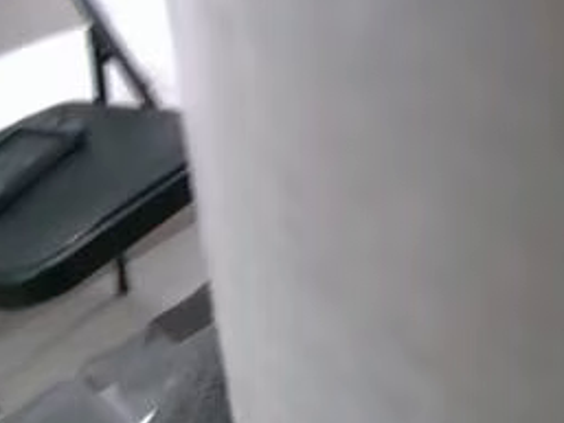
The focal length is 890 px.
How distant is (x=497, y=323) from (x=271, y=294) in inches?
0.61

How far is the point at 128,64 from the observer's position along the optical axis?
1.21 m

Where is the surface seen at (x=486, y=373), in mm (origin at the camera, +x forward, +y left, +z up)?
(51, -12, -9)

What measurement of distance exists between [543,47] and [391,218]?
0.01 meters

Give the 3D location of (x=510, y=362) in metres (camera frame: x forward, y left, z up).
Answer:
(0.050, -0.013, -0.009)

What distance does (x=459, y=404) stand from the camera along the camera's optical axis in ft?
0.17

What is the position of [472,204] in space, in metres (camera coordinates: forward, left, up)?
(0.047, -0.010, 0.000)

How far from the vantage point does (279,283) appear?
0.187ft

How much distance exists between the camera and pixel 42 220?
3.120 ft

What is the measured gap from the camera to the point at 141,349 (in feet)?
0.92

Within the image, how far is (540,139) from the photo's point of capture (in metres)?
0.04

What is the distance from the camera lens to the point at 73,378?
278mm

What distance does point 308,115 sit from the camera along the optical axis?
0.05 metres

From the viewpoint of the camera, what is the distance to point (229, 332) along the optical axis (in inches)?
2.53
